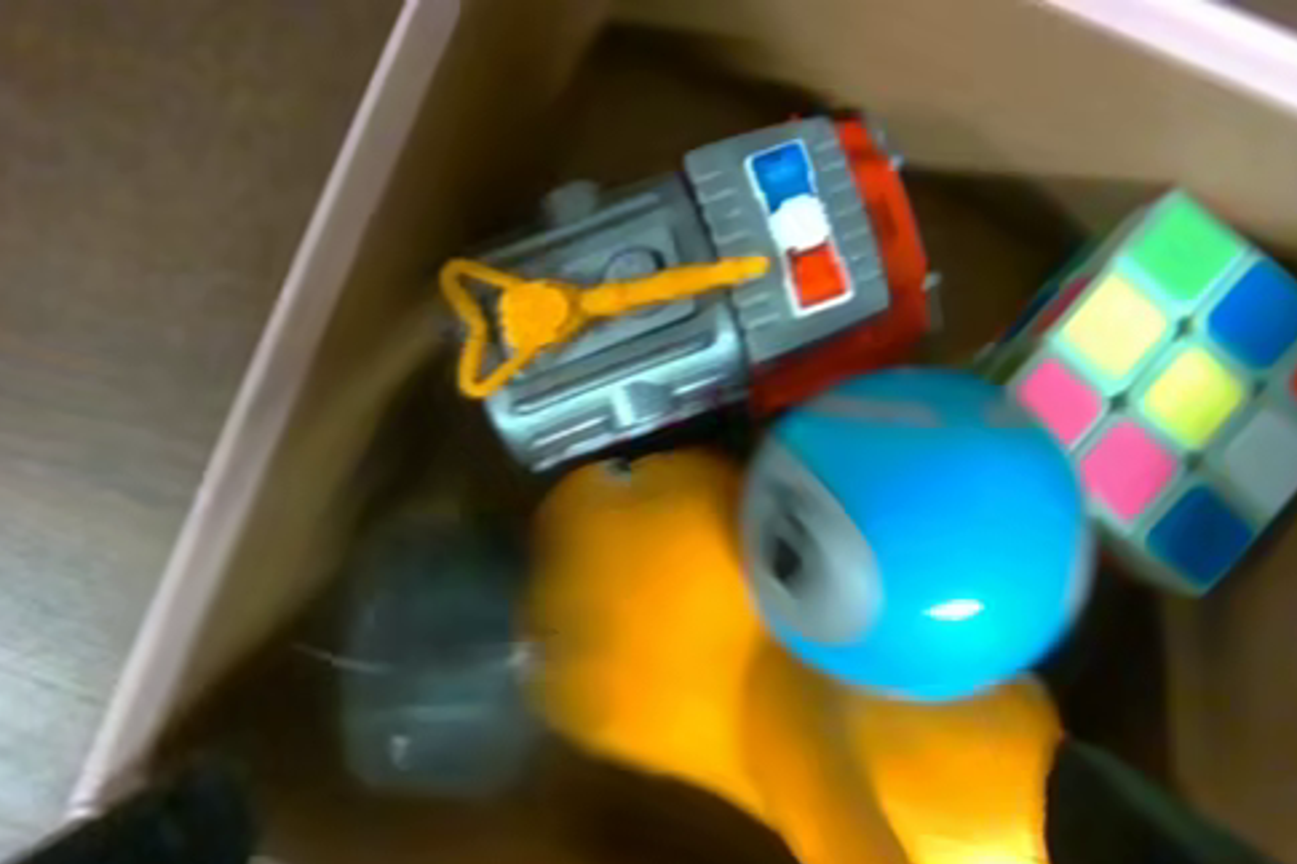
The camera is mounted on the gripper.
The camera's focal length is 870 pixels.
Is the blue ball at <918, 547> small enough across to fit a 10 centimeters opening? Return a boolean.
True
